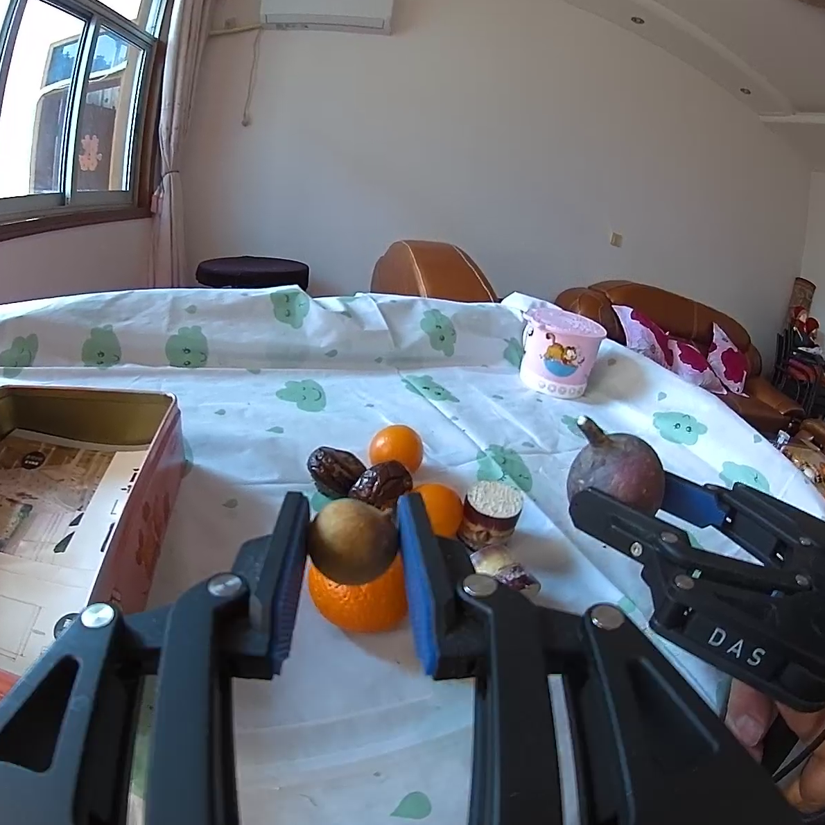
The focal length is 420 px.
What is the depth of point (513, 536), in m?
0.230
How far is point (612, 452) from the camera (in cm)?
15.4
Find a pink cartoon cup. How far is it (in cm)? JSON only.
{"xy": [563, 341], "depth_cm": 42.1}
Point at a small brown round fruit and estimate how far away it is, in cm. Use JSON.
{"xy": [351, 538], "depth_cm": 10.4}
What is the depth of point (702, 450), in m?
0.321
